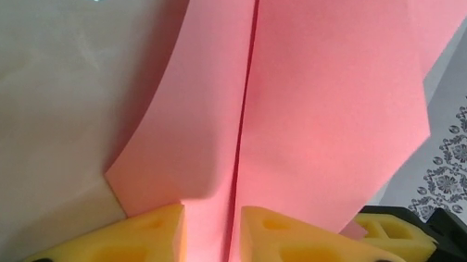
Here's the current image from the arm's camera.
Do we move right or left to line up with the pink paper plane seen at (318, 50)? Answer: right
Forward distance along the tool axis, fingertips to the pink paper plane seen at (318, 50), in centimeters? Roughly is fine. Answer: 1 cm
